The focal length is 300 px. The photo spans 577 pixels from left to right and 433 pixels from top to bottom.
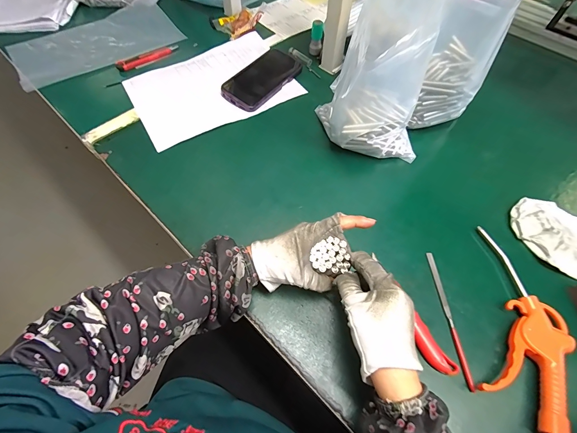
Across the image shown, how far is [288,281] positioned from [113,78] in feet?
1.86

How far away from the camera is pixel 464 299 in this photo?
1.215 feet

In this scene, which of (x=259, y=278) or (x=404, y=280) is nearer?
(x=259, y=278)

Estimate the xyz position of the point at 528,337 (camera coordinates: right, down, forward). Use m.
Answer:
(0.266, 0.135, 0.331)

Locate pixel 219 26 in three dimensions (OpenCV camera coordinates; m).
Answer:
(-0.160, -0.439, 0.690)

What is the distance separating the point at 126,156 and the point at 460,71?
1.800ft

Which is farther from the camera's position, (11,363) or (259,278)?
(259,278)

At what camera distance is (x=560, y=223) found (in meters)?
0.42

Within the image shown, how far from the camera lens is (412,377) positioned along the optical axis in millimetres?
250

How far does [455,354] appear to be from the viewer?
0.33 meters

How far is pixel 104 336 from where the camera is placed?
262 mm

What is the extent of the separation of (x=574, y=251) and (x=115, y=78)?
83.2 centimetres

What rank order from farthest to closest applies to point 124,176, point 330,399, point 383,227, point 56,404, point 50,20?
point 50,20, point 124,176, point 383,227, point 330,399, point 56,404

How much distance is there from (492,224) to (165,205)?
0.47 m

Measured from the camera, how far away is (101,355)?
251mm

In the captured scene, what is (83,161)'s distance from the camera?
68.64 inches

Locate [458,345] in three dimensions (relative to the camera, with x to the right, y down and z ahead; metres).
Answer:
(0.193, 0.147, 0.338)

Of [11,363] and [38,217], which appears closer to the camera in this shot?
[11,363]

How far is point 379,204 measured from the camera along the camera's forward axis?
0.45 m

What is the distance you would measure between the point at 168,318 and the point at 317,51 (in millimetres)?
586

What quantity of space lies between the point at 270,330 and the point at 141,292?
146 mm

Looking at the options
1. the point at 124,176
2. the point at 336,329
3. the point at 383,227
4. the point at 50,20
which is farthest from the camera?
the point at 50,20

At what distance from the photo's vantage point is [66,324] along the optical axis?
25.4 cm
